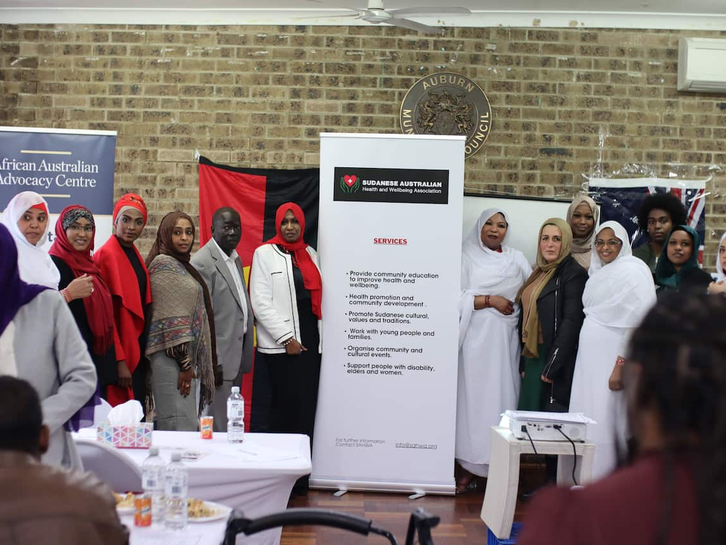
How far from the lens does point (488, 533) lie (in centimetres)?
358

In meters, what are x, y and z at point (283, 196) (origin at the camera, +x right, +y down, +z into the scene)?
(-0.56, -0.54, 5.24)

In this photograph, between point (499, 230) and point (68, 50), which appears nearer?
point (499, 230)

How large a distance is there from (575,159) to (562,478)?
285cm

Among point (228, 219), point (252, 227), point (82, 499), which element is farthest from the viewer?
point (252, 227)

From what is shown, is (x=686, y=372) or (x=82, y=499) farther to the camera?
(x=82, y=499)

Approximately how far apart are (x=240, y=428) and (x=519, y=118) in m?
3.73

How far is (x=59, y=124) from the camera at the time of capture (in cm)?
585

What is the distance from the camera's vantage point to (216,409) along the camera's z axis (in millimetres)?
4240

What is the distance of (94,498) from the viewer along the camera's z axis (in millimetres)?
1237

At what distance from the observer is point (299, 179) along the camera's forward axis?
17.2 feet

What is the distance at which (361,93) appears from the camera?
18.9ft

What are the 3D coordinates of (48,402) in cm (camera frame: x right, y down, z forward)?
(-83, 34, 197)

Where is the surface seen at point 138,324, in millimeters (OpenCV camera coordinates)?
(-1127, 264, 3755)

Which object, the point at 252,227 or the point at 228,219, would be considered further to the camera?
the point at 252,227

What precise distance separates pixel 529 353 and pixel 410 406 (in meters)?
0.82

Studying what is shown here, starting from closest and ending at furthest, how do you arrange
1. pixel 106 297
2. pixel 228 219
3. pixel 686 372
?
pixel 686 372 < pixel 106 297 < pixel 228 219

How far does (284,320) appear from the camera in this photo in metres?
4.43

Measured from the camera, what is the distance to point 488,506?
353 cm

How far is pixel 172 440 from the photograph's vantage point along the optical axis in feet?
9.33

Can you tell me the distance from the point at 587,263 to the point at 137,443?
3.30 metres

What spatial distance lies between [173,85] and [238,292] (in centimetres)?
228

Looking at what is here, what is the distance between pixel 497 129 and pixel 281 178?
1.73 m
